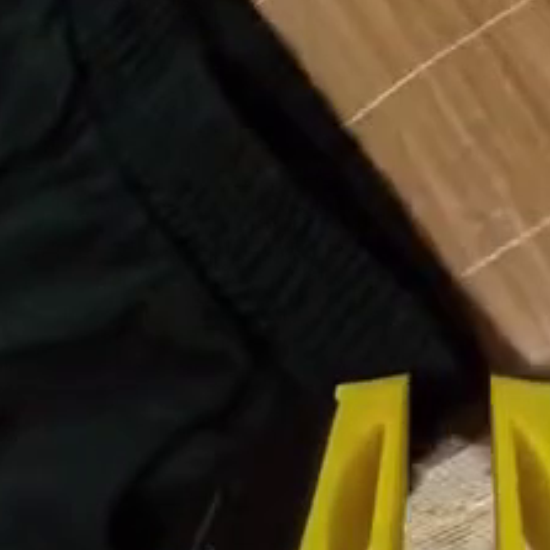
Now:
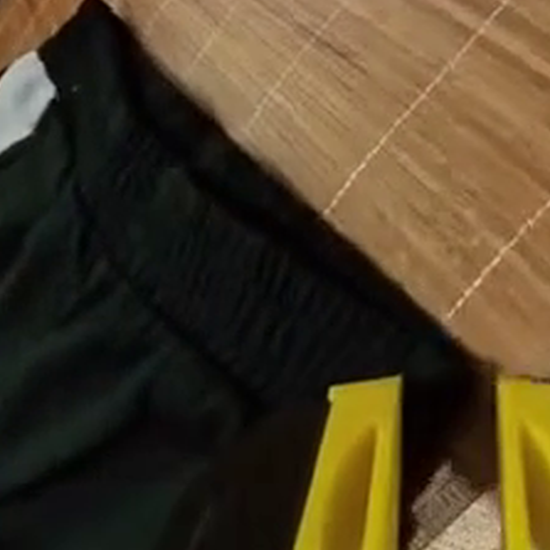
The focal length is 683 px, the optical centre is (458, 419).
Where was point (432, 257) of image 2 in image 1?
[451, 214]
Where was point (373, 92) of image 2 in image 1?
[419, 7]
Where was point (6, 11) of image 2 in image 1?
out of view
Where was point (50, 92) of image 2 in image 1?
out of view
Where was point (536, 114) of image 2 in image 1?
out of view
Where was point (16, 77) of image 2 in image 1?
out of view
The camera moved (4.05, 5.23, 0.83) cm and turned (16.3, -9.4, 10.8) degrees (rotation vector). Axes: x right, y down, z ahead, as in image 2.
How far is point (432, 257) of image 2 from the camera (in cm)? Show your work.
Match in image 1: (451, 214)
Lens distortion: small
Without the rotation = (451, 214) rotated by (-16.3, 9.4, -10.8) degrees = (543, 407)
Disparity in y = 407 - 257 = 150 px
Pixels from centre = 407 - 419 = -12 px
Depth = (focal length * move down - pixels from centre * move ahead) / disparity = (683 * 5.23 - (-12) * 0.83) / 150 = (3572.09 - (-9.96)) / 150 = 3582.05 / 150 = 23.9 cm
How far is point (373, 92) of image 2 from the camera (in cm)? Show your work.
Match in image 1: (419, 7)
Lens distortion: too large to triangulate
Depth by eye ≈ 26.6 cm
